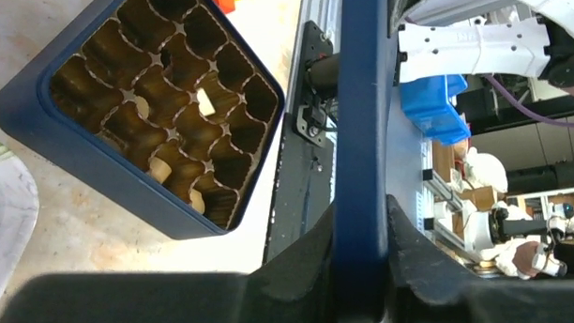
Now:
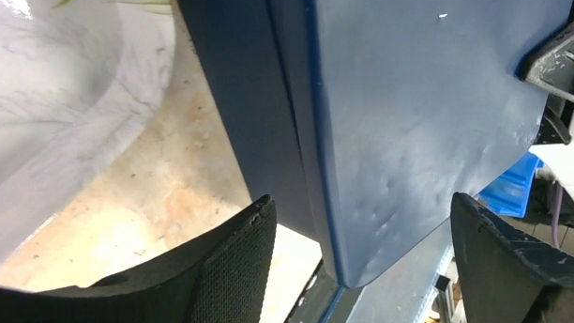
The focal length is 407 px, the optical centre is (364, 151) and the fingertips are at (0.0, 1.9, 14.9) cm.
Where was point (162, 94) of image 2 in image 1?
[37, 198]
